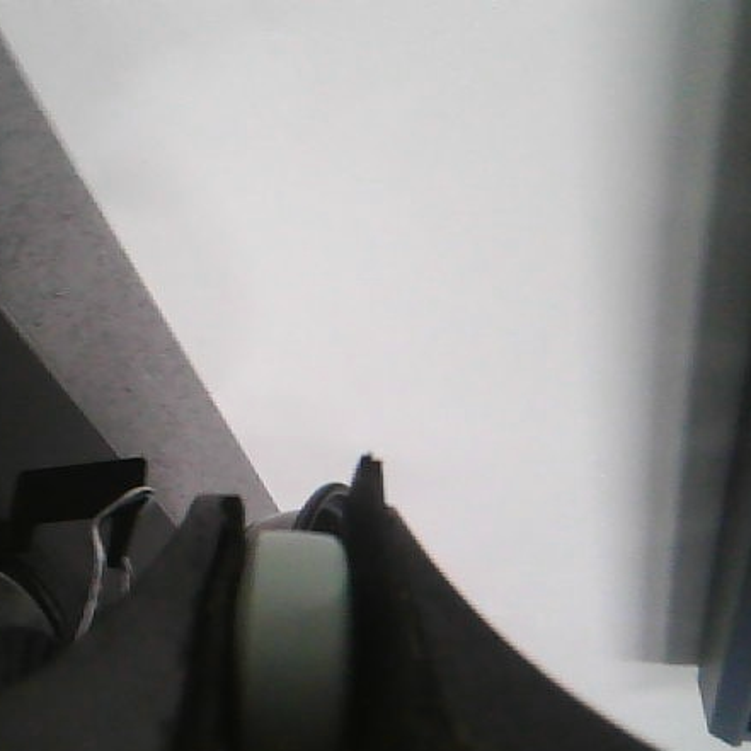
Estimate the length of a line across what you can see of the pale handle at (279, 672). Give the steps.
Real span ~ 1.3 cm
Edges: (235, 672), (349, 673)
Apparent span = sqrt((349 - 235)**2 + (673 - 672)**2) = 114 px
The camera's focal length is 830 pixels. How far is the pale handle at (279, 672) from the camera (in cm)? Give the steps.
Distance = focal length * real span / apparent span = 830 * 1.3 / 114 = 9.5 cm
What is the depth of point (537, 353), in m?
0.46
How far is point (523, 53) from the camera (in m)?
0.33
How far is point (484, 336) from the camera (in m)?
0.46
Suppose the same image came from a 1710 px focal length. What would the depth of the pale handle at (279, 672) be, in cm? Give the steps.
Distance = focal length * real span / apparent span = 1710 * 1.3 / 114 = 19.5 cm
